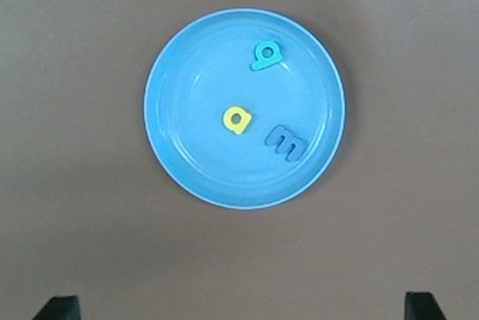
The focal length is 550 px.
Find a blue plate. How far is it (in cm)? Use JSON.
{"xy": [183, 155], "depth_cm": 55.7}
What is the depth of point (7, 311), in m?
0.586
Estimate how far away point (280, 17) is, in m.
0.529
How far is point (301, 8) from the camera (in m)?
0.550
